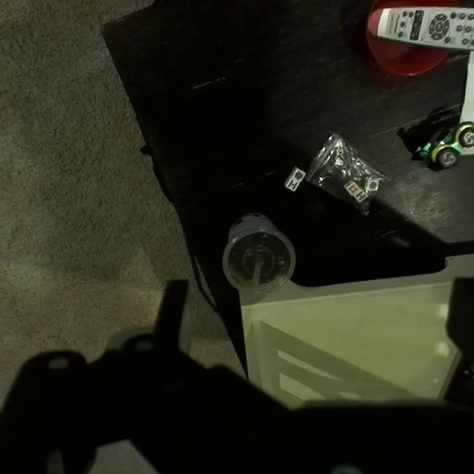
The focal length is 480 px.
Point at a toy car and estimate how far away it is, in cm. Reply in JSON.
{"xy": [440, 152], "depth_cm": 66.7}
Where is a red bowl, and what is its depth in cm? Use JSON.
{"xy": [407, 60], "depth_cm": 65.6}
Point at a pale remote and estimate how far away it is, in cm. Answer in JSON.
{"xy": [440, 27], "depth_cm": 60.9}
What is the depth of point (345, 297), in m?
0.708
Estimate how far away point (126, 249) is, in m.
1.214
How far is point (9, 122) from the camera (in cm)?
109.3
